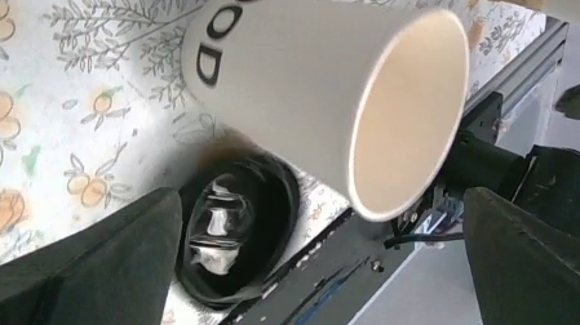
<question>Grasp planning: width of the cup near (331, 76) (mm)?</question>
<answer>69mm</answer>
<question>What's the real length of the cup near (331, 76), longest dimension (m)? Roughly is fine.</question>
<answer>0.12m</answer>
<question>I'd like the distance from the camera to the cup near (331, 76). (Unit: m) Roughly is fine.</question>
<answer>0.19m</answer>
